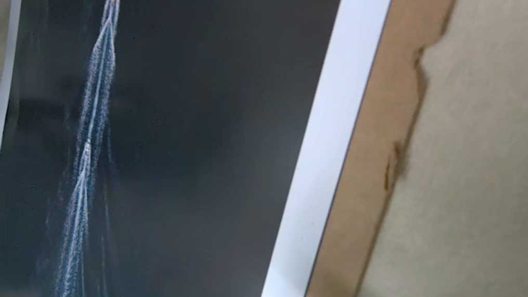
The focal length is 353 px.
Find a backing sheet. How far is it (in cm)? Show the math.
Location: (375, 160)
Edge pixels: (347, 149), (402, 166)
Apparent size = √((402 − 347)² + (166 − 149)²) = 58 px
Actual size ≈ 1.7 cm
Depth = focal length × actual size ÷ apparent size = 353 × 1.7 ÷ 58 = 10.3 cm
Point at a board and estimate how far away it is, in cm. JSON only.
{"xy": [375, 118], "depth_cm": 10.6}
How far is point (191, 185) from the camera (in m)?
0.151
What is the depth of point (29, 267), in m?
0.250
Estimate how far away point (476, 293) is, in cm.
9.2
